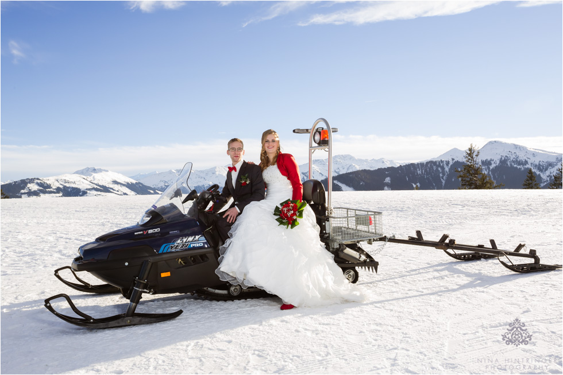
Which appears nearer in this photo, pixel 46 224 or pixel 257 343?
pixel 257 343

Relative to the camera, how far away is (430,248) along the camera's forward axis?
753 cm

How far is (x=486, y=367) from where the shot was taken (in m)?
2.61

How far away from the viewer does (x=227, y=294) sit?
420 centimetres

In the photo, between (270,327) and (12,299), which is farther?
(12,299)

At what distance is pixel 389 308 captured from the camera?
3.87m

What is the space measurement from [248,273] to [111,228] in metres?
7.73

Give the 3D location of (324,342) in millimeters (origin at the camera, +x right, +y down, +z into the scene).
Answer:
(371, 1328, 3055)

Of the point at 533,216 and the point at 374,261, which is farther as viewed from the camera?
the point at 533,216

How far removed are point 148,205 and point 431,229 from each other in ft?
40.5

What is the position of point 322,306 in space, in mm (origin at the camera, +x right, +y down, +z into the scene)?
(450, 1327, 3963)

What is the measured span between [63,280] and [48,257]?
3.43 metres

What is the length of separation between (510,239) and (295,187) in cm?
615

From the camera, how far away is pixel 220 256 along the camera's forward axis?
3.91 m

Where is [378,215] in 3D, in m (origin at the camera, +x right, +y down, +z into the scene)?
(1.32, 0.38, 4.85)

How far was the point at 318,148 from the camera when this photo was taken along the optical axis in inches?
193

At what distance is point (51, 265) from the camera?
6180 mm

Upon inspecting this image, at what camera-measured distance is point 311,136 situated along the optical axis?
5.10 meters

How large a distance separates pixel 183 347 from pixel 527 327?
10.2 feet

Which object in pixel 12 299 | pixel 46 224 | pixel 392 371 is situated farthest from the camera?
pixel 46 224

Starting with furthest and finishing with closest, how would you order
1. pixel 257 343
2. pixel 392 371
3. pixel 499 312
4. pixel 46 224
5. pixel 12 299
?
pixel 46 224 > pixel 12 299 > pixel 499 312 > pixel 257 343 > pixel 392 371

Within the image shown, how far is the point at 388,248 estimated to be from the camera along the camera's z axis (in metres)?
7.58

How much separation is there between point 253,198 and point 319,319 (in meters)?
1.54
